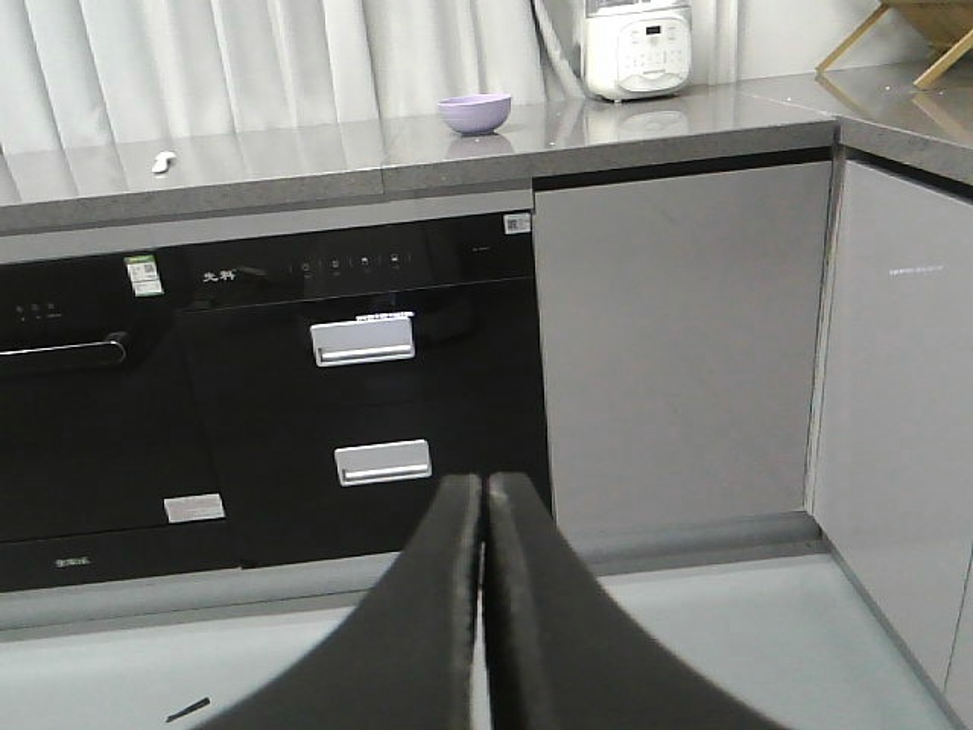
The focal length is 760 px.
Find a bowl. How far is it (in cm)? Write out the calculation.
Position in the image: (475, 113)
Edge pixels: (442, 117), (510, 113)
Size in pixels = sqrt((510 - 442)^2 + (117 - 113)^2) = 68 px
Real size: about 11.8 cm
Distance = focal length * real size / size in pixels = 760 * 11.8 / 68 = 131.9 cm
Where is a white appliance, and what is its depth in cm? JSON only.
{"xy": [636, 46], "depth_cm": 147.0}
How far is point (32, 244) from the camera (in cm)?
115.9
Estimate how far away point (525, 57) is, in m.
1.672
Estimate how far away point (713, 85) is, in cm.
165.7
